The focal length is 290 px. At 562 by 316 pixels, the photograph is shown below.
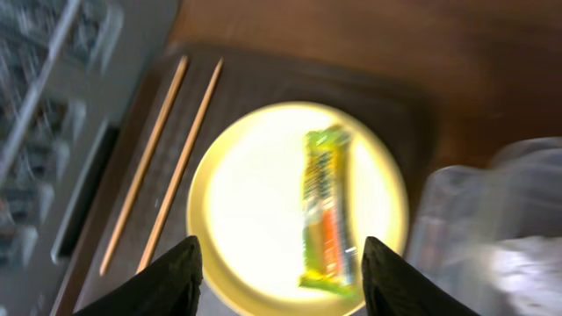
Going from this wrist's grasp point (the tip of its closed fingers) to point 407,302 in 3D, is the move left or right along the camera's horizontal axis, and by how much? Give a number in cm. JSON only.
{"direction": "right", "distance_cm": 3.1}

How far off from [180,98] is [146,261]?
0.554 feet

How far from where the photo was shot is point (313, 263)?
0.772 feet

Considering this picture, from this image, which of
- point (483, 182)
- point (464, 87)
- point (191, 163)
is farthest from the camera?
point (191, 163)

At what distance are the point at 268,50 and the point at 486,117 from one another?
207 mm

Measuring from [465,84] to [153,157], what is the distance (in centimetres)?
30.6

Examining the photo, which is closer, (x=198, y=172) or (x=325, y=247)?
(x=325, y=247)

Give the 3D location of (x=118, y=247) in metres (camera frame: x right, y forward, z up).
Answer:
(-0.166, 0.293, -0.094)

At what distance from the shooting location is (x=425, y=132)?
0.244 metres

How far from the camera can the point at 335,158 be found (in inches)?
9.38

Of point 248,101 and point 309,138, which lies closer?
point 309,138

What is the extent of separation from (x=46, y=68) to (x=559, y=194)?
411mm

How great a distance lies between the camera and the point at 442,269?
0.722 feet

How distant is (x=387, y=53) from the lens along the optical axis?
26.4 centimetres

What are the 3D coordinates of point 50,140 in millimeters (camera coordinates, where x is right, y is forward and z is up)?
(-198, 245, 14)

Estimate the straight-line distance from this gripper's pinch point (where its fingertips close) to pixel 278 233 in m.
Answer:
0.165

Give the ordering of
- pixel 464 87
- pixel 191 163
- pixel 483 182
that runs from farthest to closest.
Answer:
pixel 191 163 → pixel 464 87 → pixel 483 182

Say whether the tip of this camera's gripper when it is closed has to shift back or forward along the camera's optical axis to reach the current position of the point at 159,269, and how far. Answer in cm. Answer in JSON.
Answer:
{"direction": "back", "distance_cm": 2.0}

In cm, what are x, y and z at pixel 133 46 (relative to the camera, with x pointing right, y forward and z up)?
(-14.9, 29.1, 11.3)

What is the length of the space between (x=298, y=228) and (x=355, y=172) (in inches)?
2.76

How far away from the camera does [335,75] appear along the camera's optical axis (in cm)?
26.5

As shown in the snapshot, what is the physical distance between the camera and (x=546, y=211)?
21.0 centimetres

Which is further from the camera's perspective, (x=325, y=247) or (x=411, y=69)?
(x=411, y=69)

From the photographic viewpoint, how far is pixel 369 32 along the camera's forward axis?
0.271m

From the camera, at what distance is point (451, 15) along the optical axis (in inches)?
10.08

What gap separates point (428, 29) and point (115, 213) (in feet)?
1.177

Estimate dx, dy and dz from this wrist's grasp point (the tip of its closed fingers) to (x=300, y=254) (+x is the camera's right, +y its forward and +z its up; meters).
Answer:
(0.020, 0.154, -0.051)
